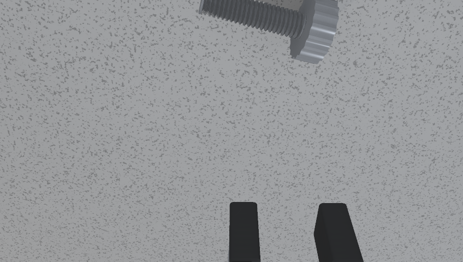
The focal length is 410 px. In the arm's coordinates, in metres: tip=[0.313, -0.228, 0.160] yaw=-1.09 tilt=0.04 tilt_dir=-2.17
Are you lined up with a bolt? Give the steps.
Bolt: pixel (302, 26)
Where the gripper would land: (255, 16)
Offset right in the image ≈ 0.025 m
Offset up in the image ≈ 0.004 m
Image right, in the arm's axes = (cos(yaw), sin(yaw)) = (cos(-1.09), sin(-1.09)) = (0.462, -0.887)
Image up, in the arm's axes = (-sin(yaw), cos(yaw)) = (0.887, 0.462)
Move = offset right × image right + offset up × image up = 0.025 × (0.462, -0.887) + 0.004 × (0.887, 0.462) = (0.015, -0.020) m
Goal = tip + move = (0.313, -0.228) + (0.015, -0.020) = (0.328, -0.248) m
Distance to move = √(0.015² + (-0.020)²) = 0.025 m
Lined up (within 0.02 m)? 0.025 ≥ 0.02, so no
